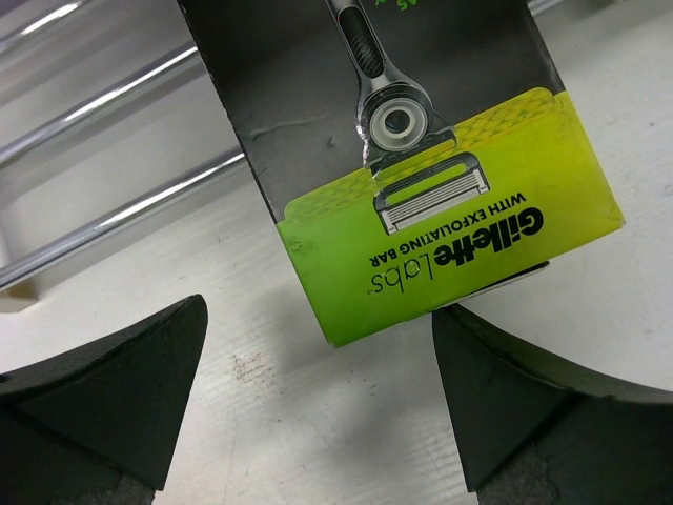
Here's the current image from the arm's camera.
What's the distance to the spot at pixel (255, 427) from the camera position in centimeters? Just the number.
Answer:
19.3
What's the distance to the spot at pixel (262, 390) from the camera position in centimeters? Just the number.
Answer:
19.5
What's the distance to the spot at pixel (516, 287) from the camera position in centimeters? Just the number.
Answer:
18.1
